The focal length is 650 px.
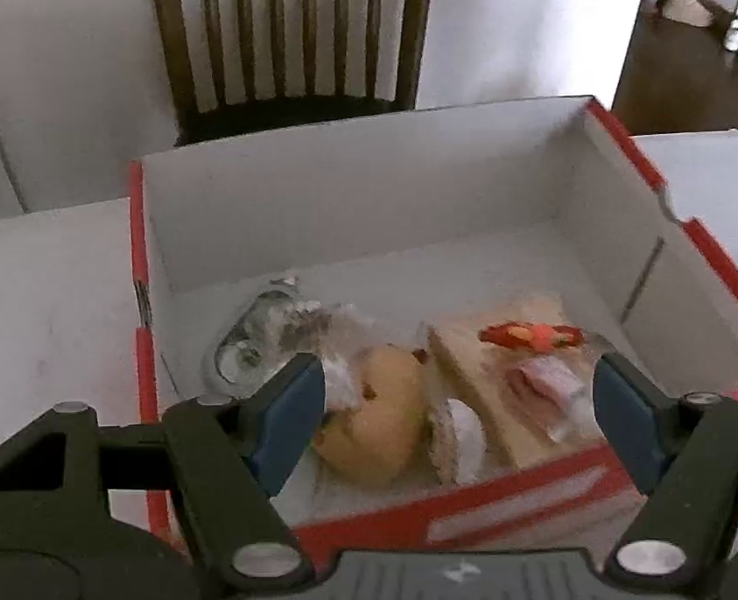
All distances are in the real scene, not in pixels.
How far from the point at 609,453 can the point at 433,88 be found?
3.623ft

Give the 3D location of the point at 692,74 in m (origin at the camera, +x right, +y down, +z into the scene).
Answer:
(1.174, -0.808, 2.080)

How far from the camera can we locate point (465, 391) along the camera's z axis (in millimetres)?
356

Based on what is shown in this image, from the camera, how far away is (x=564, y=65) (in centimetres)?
127.5

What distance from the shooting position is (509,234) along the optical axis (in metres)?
0.450

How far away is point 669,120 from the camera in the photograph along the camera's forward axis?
6.216ft

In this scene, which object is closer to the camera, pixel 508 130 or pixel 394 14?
pixel 508 130

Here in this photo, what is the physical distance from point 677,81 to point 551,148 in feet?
6.631

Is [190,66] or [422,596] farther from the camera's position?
[190,66]

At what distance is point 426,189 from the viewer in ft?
1.318

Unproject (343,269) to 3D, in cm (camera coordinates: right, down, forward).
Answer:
(-1.7, -2.0, 42.8)

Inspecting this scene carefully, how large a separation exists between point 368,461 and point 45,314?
0.788 feet

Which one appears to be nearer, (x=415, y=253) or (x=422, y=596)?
(x=422, y=596)

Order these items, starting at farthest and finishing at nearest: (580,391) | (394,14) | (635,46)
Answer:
(635,46) > (394,14) > (580,391)

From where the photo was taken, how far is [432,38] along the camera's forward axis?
3.772 ft

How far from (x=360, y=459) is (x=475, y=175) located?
19.5cm

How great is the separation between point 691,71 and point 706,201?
1.990 m

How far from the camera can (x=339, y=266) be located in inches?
16.89

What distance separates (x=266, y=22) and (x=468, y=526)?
95.9cm

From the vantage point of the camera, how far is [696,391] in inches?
13.13

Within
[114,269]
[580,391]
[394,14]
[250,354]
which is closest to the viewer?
[580,391]

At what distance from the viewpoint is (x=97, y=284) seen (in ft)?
1.365

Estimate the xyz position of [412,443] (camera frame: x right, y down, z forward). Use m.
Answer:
(0.020, 0.070, 0.316)
